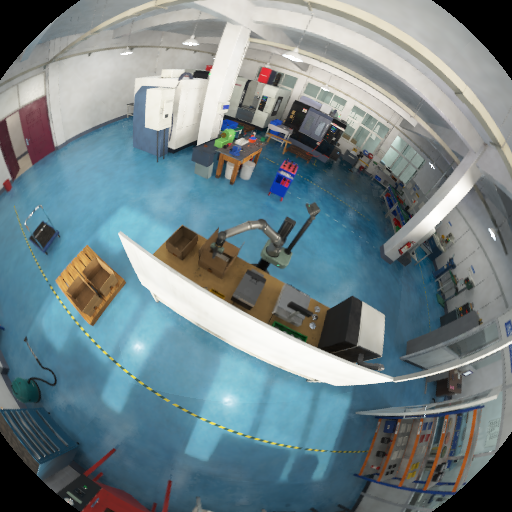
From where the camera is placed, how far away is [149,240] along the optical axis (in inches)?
103.45

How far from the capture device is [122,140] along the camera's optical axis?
4.061 m

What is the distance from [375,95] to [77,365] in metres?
10.808

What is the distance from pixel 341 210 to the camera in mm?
4920

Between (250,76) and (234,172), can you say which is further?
(250,76)

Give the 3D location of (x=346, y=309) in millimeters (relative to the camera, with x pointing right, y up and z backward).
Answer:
(819, -484, -1511)

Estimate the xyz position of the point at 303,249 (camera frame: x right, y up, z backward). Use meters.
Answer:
(0.911, 0.125, -3.509)

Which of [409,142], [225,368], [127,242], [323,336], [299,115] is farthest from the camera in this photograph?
[409,142]

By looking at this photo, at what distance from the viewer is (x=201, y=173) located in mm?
3815

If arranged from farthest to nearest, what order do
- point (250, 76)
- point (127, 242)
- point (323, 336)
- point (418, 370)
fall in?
point (250, 76) > point (418, 370) > point (323, 336) > point (127, 242)

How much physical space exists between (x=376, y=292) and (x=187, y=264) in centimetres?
386.4

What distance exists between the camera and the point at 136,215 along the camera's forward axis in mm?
2796

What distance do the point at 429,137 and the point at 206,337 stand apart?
8.060 meters

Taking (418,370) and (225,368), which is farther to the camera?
(418,370)

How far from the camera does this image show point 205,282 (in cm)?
166.0

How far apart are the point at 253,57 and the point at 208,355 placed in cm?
1284.4

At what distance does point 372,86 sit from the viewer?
209.7 cm

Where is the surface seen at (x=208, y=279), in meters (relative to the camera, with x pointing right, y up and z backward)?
(-0.440, -0.217, -1.686)

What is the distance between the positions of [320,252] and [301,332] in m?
2.289

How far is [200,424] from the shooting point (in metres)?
1.480

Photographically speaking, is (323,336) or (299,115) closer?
(323,336)

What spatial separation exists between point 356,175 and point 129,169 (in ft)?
30.072

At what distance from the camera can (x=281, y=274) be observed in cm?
302.8
